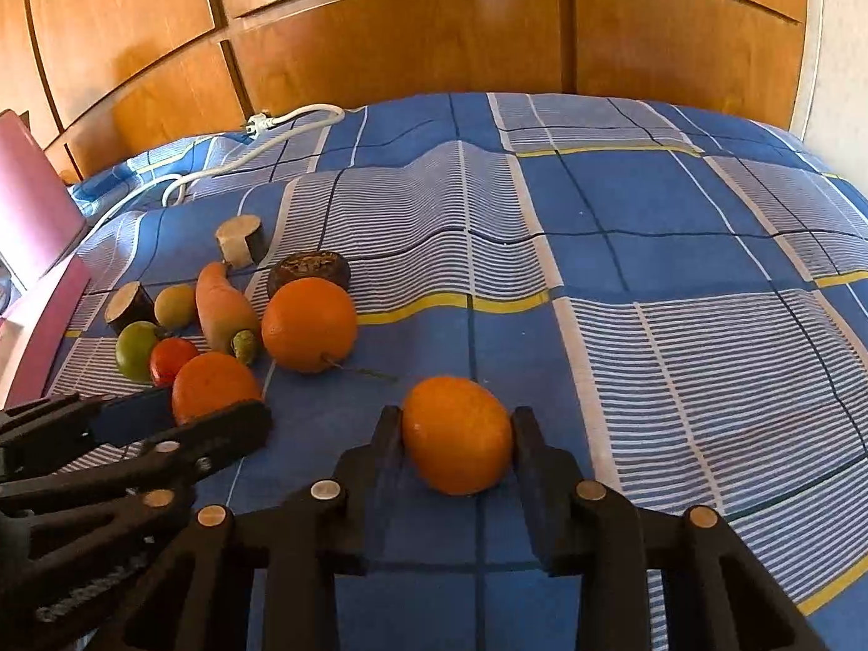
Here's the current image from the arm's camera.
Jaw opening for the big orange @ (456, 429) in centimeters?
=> ~3.2 cm
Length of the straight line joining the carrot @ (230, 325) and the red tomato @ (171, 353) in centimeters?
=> ~3.9 cm
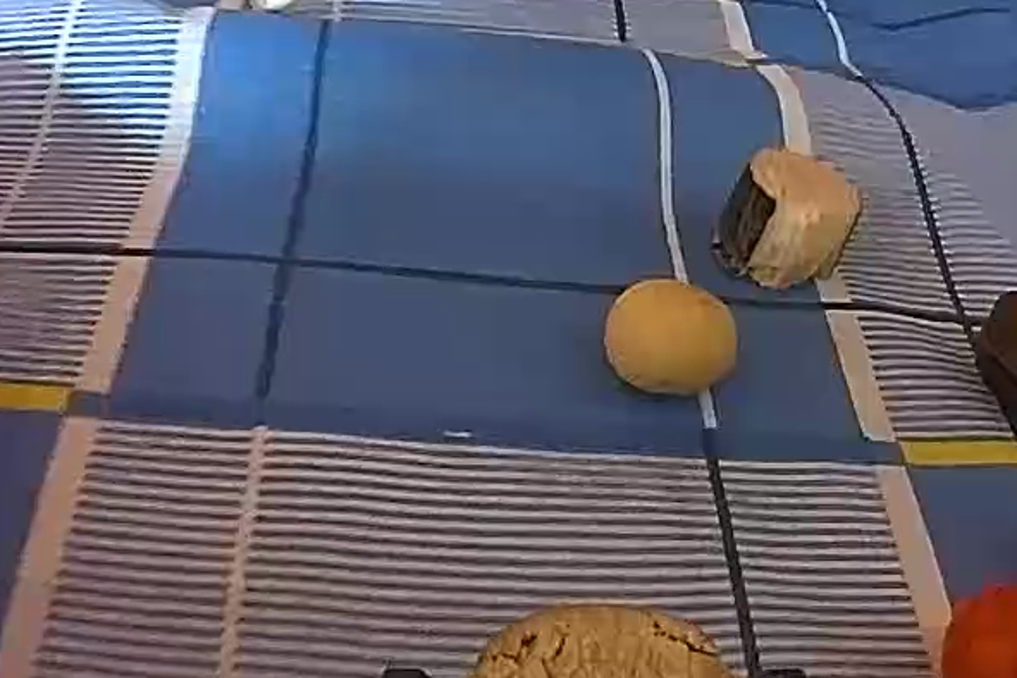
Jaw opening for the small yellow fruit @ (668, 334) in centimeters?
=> ~2.8 cm
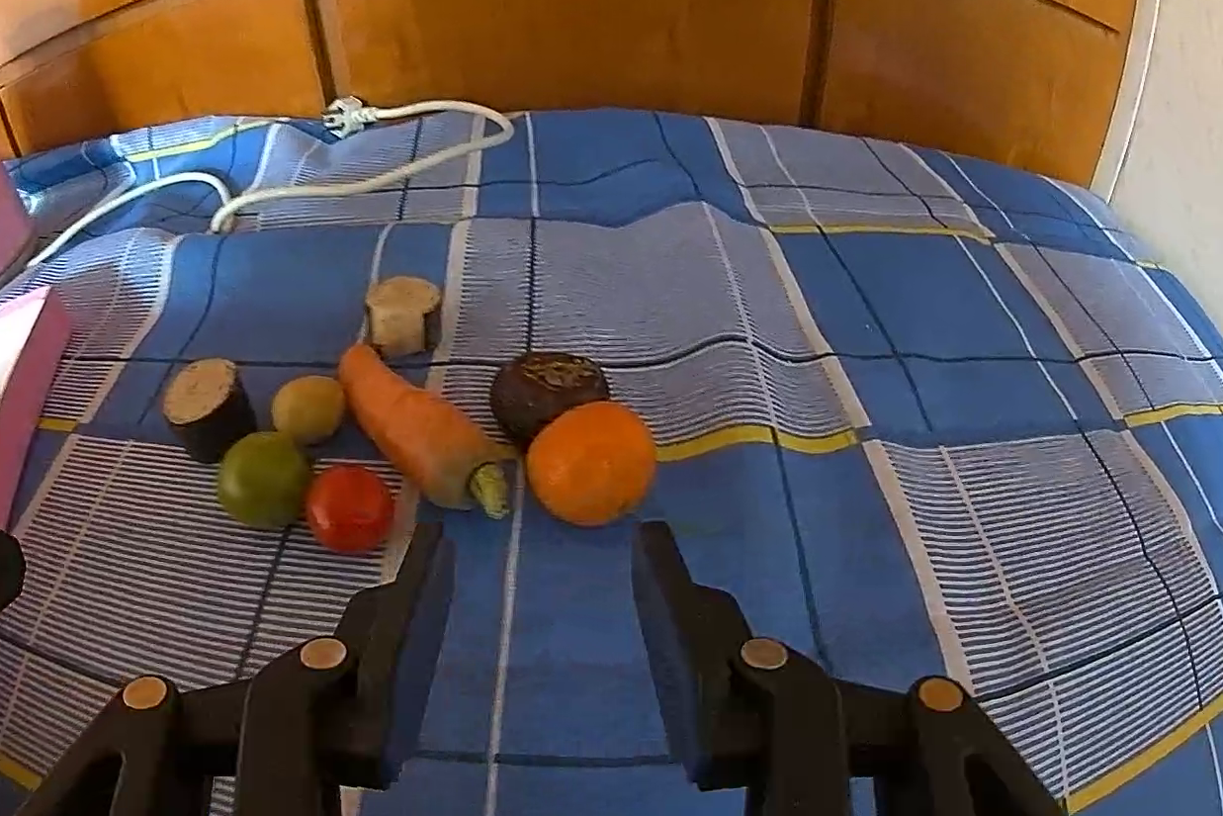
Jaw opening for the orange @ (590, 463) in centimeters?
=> ~3.9 cm
